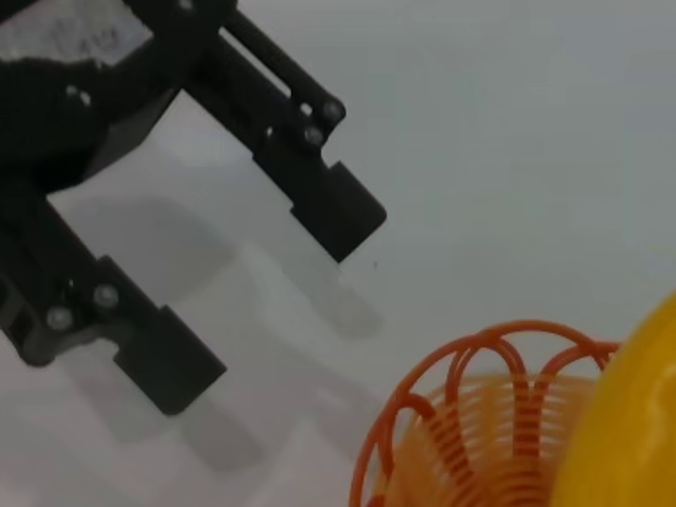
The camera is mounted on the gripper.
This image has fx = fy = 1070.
| depth reading for the basket @ 440,499 | 10.7 inches |
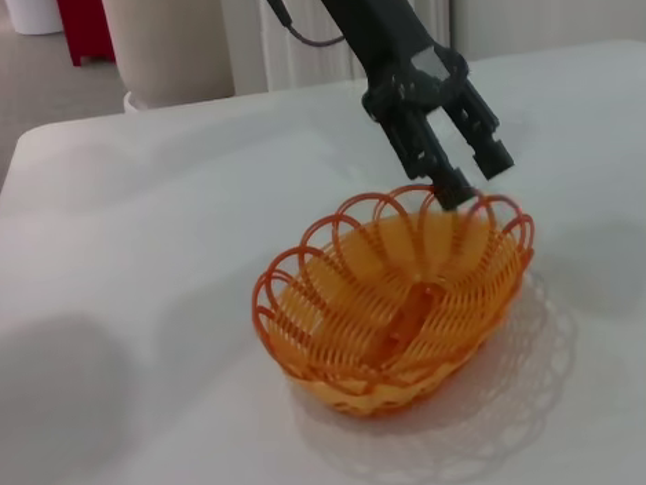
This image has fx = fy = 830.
| depth reading for the spot at pixel 256,245 | 21.2 inches |
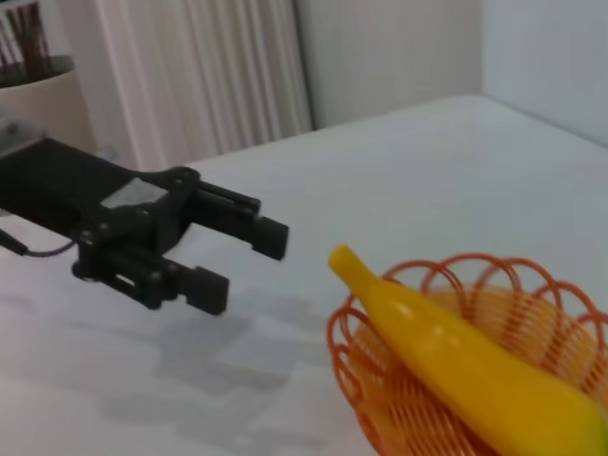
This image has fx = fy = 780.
| depth reading for the banana @ 490,382 | 12.1 inches |
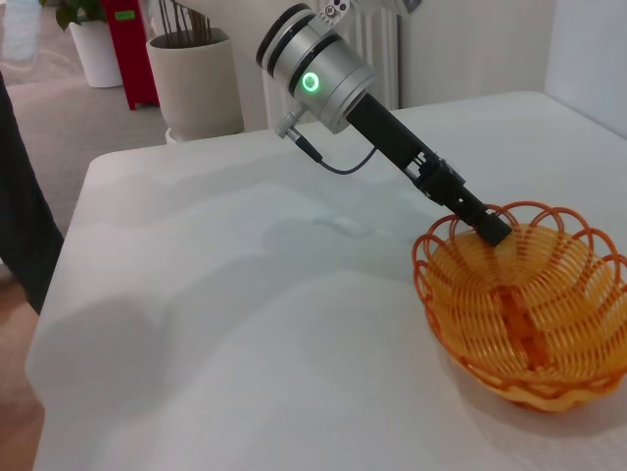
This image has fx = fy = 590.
| depth reading for the white planter @ 191,79 | 86.3 inches |
